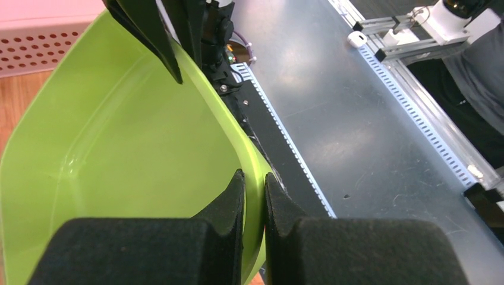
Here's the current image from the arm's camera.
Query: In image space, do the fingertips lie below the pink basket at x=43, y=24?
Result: yes
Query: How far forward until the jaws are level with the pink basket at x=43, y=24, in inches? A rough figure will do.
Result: 12 in
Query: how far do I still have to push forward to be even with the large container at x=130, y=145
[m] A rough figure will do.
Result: 0.06 m
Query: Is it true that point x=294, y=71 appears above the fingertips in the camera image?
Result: yes
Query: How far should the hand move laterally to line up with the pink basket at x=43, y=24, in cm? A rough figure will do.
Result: 32 cm left
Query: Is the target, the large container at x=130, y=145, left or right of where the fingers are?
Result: left
